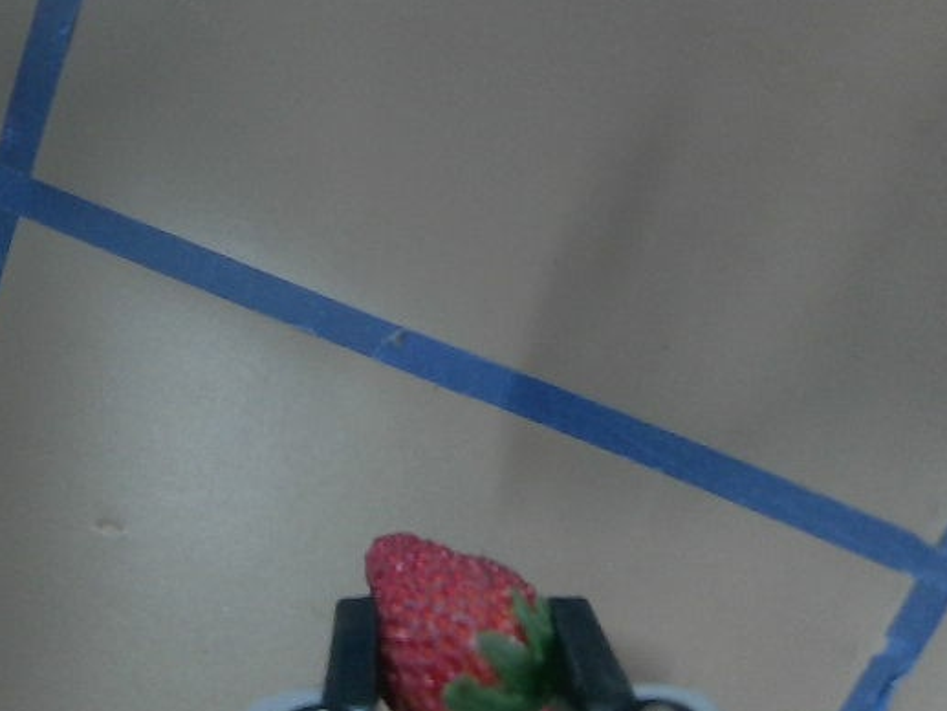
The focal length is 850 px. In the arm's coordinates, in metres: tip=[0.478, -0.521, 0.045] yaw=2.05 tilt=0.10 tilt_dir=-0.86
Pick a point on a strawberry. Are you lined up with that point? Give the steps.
Strawberry: at (466, 634)
Going straight down, the gripper lands at: (469, 557)
Gap right in the image ≈ 0.002 m
Gap up in the image ≈ 0.023 m (measured in the arm's xy plane; from this camera angle, the point appears below the landing spot)
Image right, in the arm's axes = (cos(yaw), sin(yaw)) = (cos(2.05), sin(2.05)) = (-0.461, 0.887)
Image up, in the arm's axes = (-sin(yaw), cos(yaw)) = (-0.887, -0.461)
Move = gap right × image right + gap up × image up = 0.002 × (-0.461, 0.887) + 0.023 × (-0.887, -0.461) = (-0.021, -0.009) m
Target = tip + move = (0.478, -0.521) + (-0.021, -0.009) = (0.457, -0.530) m
Distance to move = √((-0.021)² + (-0.009)²) = 0.023 m
Lined up (within 0.02 m)? 0.023 ≥ 0.02, so no
